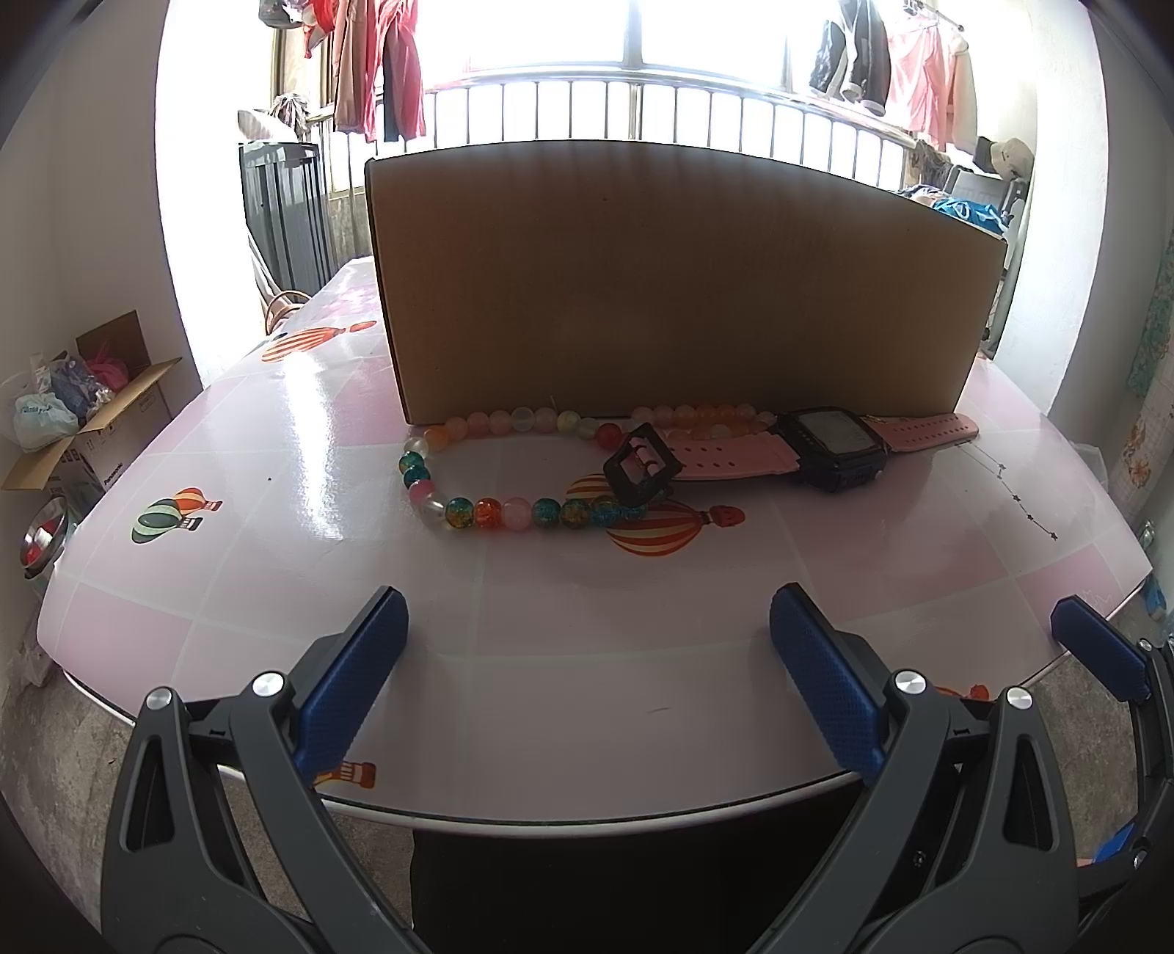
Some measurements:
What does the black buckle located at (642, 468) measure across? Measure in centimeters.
2.7
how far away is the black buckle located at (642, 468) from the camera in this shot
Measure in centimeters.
17.2
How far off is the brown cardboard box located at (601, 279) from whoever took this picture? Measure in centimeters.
17.6
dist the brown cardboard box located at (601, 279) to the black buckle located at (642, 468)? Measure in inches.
3.1
